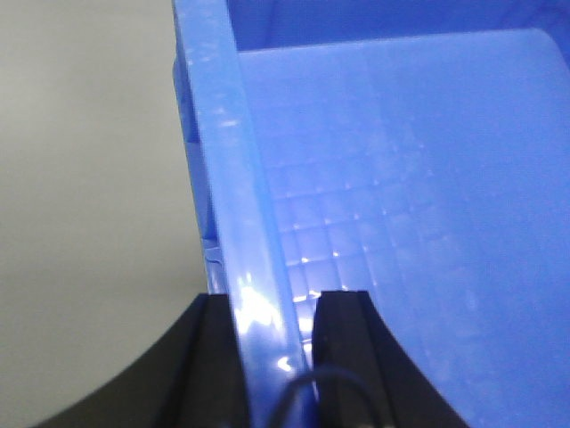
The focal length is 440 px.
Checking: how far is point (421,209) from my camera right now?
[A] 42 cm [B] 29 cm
[B]
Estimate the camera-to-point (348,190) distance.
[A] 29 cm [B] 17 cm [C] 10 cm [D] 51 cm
[A]
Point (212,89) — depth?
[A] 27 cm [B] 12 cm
[B]
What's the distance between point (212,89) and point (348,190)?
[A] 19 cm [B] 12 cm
[A]
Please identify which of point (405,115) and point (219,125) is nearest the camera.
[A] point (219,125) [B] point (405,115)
[A]
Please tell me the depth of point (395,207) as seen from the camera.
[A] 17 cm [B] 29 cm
[B]
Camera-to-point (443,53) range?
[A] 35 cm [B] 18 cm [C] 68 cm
[A]
